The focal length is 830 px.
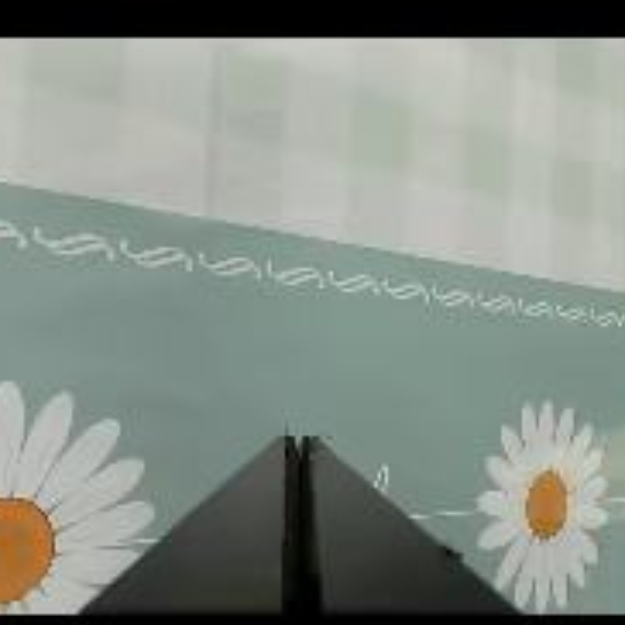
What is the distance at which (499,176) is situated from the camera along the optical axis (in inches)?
18.08

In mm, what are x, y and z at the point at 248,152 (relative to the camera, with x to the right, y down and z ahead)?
(-27, -69, 359)

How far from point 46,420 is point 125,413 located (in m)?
0.031

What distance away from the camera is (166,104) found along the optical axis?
13.20 inches

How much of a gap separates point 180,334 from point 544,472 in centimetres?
25.3

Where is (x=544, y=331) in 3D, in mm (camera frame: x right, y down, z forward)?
(136, 11, 484)

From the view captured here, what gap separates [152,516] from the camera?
1.072 feet

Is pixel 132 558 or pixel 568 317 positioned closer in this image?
pixel 132 558

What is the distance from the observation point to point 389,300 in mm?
408

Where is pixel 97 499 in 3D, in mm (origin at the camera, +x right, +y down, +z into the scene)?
(-82, 72, 313)

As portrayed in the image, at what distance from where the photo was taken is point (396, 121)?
1.353 ft

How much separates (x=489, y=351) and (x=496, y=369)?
0.037 feet

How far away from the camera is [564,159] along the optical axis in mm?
496

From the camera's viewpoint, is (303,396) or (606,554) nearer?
(303,396)

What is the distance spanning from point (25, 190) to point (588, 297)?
1.138ft

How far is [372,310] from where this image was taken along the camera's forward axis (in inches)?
15.80

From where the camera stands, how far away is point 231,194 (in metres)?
0.353

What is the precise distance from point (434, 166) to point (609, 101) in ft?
0.549

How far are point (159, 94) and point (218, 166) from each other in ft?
0.122

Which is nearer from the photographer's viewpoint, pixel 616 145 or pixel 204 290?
pixel 204 290

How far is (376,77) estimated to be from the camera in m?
0.404
